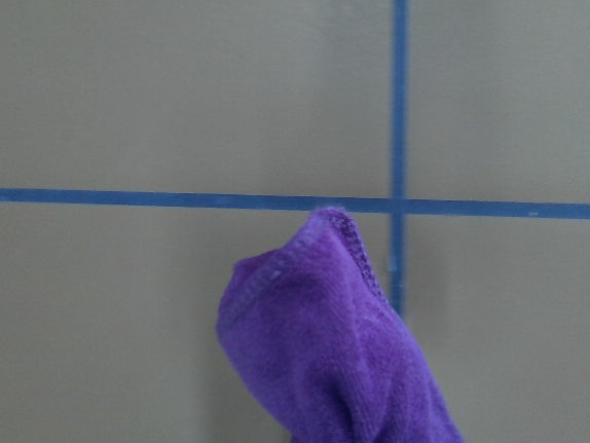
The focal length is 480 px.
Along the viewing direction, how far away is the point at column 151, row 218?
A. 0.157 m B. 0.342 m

B.

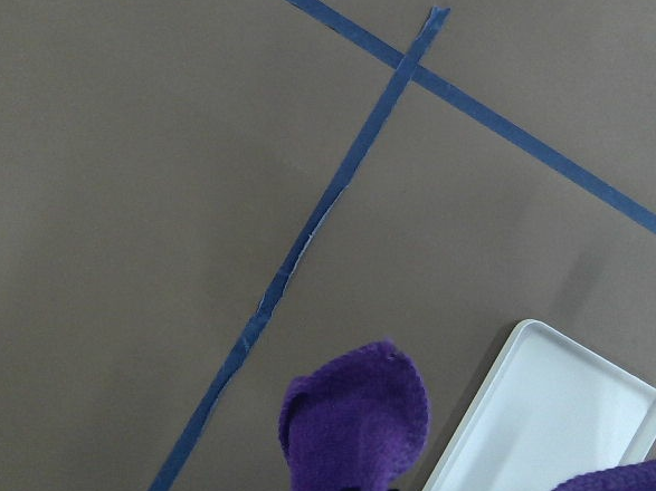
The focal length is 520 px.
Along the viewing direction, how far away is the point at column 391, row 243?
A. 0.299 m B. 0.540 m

A.

